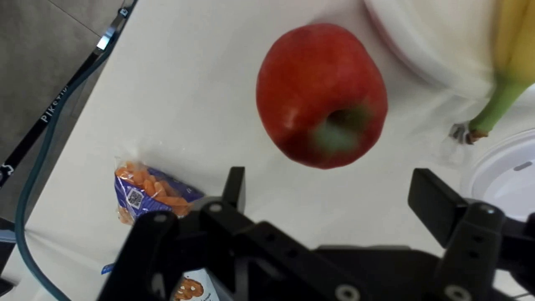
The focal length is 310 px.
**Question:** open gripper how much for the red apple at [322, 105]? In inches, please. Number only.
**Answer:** 2.3

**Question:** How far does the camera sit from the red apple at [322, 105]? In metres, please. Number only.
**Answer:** 0.132

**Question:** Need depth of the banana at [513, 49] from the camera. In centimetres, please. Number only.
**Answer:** 15.0

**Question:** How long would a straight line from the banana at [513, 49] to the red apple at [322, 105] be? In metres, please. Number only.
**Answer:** 0.102

